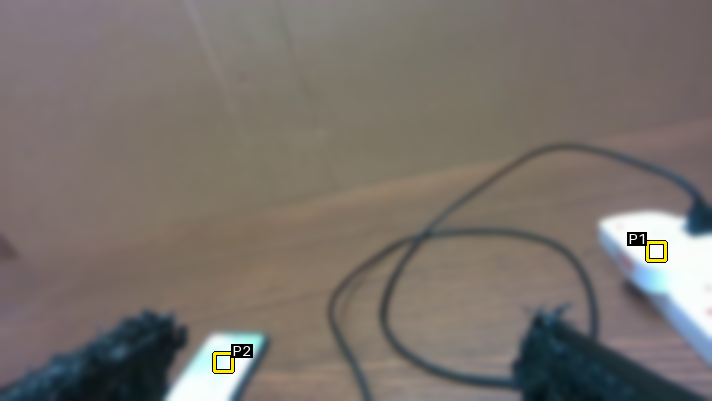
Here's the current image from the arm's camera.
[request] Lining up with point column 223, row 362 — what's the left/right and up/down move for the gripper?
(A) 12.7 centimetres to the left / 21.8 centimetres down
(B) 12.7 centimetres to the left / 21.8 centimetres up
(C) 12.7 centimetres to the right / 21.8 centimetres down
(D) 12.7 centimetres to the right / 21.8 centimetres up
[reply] A
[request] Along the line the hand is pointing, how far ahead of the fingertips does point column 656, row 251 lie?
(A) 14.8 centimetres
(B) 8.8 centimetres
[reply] A
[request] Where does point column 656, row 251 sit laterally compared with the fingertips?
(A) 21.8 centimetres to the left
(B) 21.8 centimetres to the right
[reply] B
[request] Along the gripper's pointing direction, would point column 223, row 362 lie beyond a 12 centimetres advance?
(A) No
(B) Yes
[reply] B
